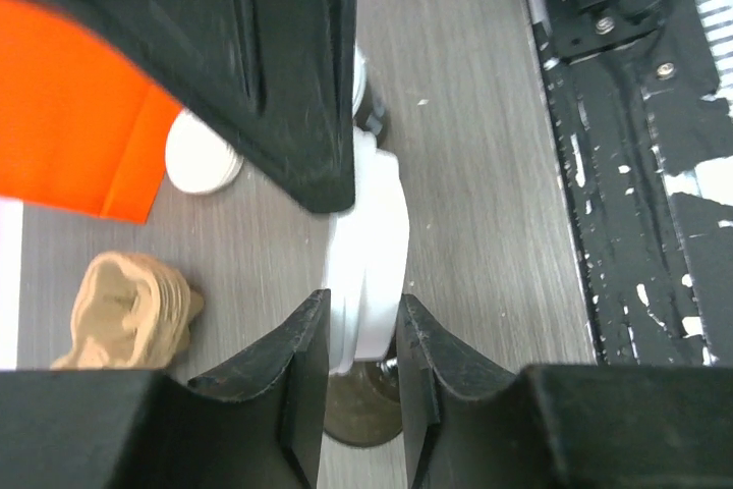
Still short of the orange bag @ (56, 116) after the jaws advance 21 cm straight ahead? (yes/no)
yes
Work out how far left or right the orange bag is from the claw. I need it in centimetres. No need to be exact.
left: 28 cm
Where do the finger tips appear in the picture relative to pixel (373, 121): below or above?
below
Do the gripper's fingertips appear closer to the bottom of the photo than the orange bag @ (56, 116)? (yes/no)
yes
